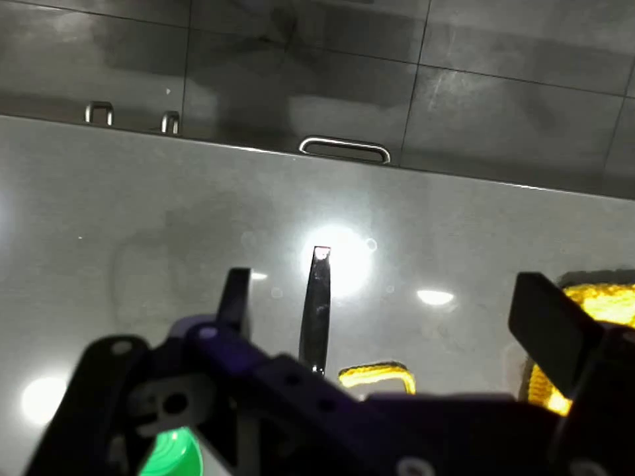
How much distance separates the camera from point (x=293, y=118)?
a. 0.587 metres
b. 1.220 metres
b
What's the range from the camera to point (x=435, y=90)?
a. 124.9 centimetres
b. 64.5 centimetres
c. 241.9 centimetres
a
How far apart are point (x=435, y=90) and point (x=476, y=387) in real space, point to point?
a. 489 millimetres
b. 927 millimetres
b
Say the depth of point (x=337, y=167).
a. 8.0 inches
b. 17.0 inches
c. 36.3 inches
b
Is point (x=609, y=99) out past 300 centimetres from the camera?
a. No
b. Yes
a
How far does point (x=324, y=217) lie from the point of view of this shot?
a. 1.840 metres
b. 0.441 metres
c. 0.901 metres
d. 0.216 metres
b
